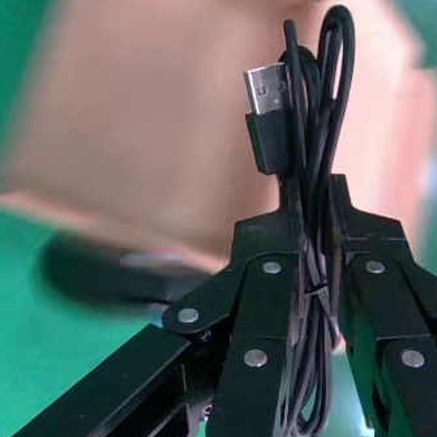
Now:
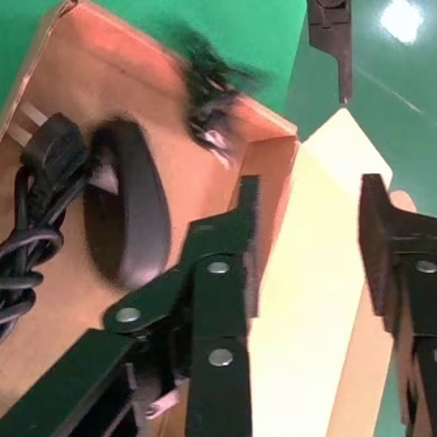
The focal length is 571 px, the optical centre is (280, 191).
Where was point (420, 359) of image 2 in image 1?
on the gripper
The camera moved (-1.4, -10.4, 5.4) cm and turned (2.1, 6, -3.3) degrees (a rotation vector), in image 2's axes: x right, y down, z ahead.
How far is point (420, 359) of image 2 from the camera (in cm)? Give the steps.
Match in image 1: it moves with the camera, so can't triangulate
Depth by eye ~ 9.1 cm
